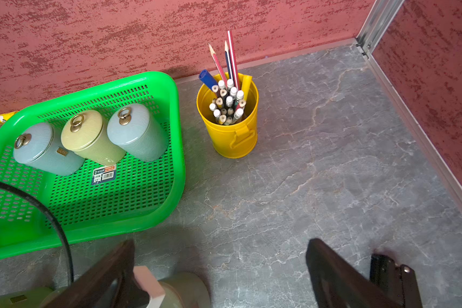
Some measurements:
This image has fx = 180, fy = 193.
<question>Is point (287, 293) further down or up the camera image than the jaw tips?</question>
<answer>down</answer>
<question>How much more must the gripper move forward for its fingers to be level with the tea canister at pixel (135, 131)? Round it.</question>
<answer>9 in</answer>
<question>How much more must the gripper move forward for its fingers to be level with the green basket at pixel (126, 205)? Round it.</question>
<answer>8 in</answer>
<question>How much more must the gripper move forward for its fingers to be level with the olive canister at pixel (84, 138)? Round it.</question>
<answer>9 in</answer>
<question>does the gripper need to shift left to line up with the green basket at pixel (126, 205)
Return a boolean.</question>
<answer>true</answer>
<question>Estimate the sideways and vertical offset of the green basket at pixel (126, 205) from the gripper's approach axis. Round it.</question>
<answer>7 in to the left, 6 in down</answer>
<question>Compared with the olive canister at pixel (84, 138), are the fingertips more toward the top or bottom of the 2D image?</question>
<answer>bottom</answer>
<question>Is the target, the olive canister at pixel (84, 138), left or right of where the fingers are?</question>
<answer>left</answer>
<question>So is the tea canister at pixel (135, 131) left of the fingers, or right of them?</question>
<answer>left</answer>
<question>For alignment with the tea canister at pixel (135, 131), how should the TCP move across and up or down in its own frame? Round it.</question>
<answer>6 in to the left, 1 in down</answer>
